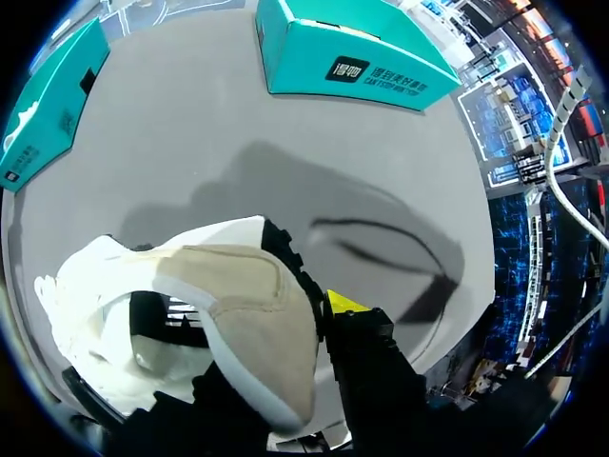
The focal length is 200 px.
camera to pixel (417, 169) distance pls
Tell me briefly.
Pixel (417, 169) is at a depth of 347mm.
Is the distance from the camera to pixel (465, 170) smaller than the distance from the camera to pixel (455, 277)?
No.
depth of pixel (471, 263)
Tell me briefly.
In camera coordinates, pixel (471, 263) has a depth of 384mm.
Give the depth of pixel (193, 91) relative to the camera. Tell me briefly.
The range from the camera to pixel (193, 91) is 234mm.
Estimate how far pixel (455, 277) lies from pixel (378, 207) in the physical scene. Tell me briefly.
The Euclidean distance from pixel (378, 207) to pixel (455, 277) measures 273mm.
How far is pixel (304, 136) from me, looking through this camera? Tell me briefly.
The distance between the lens and pixel (304, 136) is 281mm.
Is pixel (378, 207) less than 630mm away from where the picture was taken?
Yes.
